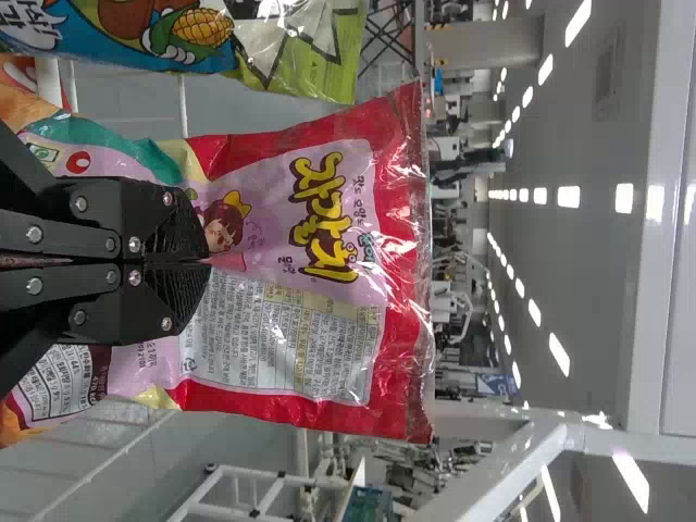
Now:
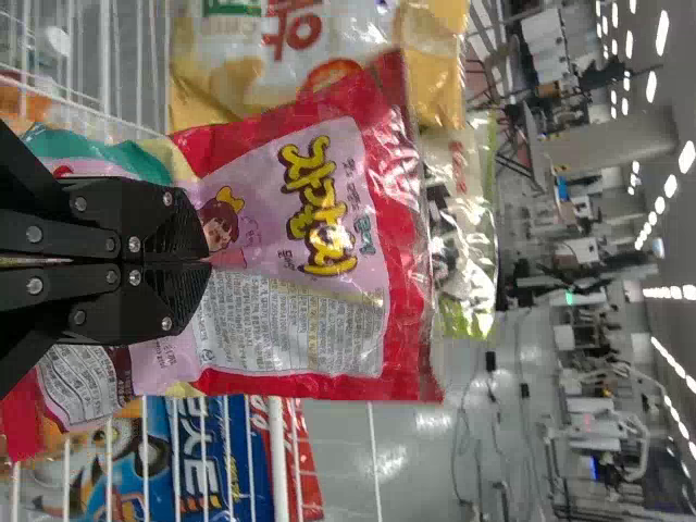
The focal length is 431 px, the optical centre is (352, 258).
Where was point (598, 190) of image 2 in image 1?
[468, 93]
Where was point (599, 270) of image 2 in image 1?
[459, 163]
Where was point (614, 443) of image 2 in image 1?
[446, 316]
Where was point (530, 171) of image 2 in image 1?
[411, 55]
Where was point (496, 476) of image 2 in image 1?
hidden
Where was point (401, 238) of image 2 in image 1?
moved
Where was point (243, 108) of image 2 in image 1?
out of view
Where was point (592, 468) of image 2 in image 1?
hidden
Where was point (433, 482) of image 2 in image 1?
hidden
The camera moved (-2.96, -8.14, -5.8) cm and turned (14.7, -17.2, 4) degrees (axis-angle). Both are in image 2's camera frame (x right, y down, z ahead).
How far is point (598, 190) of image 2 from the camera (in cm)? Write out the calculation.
Match in image 1: (468, 93)
Lens distortion: small
Without the rotation = (468, 93) rotated by (-14.7, 17.2, -4) degrees = (601, 186)
Parallax in y = 186 - 190 = -4 px, too small to triangulate
Depth: about 556.2 cm
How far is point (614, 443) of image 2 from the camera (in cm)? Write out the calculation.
Match in image 1: (446, 316)
Lens distortion: small
Without the rotation = (446, 316) rotated by (-14.7, 17.2, -4) degrees = (620, 439)
Parallax in x = 620 - 614 = 6 px, too small to triangulate
Depth: about 481.3 cm
